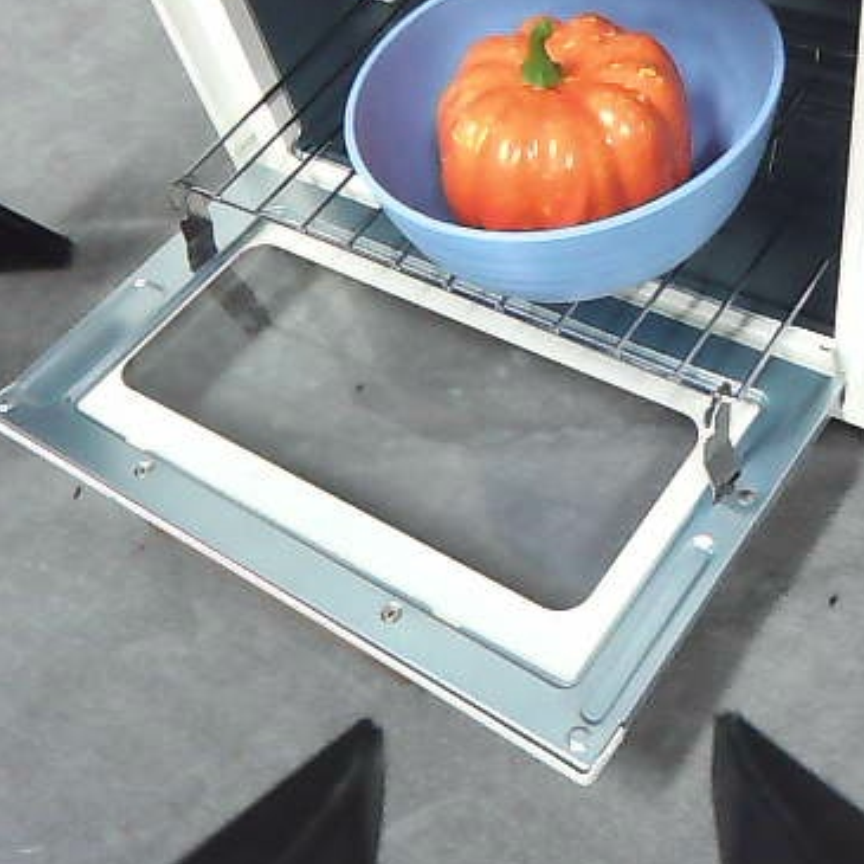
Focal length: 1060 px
The green stem @ (540, 72): lateral and vertical shift needed to align the TCP in inches? Count right and up as positive.
=> 0.0, 2.9
Going by the picture from the wrist, should the gripper shift up or shift down to point at the orange pumpkin @ (562, 114)?
=> up
gripper axis vs the blue bowl @ (716, 27): inside 2 inches?
=> No.
How much farther forward along the gripper's pointing direction is the orange pumpkin @ (562, 114) than the fingertips in inches?
=> 9.0
To get my fingers lined up with the orange pumpkin @ (562, 114), which way and how far do I move sideways in inches? Count right as positive.
=> 0.2
Camera-to-green stem @ (540, 72) range in inches?
=> 12.5
